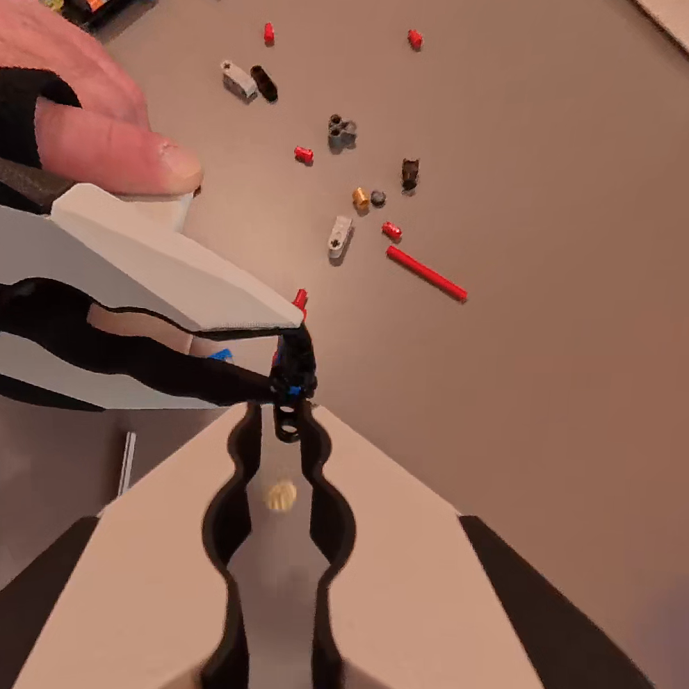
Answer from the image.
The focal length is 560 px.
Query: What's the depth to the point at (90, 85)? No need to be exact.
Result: 19 cm
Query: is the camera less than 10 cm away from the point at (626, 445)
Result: Nope
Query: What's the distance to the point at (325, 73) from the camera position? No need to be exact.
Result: 36 cm
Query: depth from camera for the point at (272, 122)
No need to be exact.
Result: 35 cm
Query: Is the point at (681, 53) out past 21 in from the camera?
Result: Nope
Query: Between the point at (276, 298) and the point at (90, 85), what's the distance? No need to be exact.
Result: 10 cm
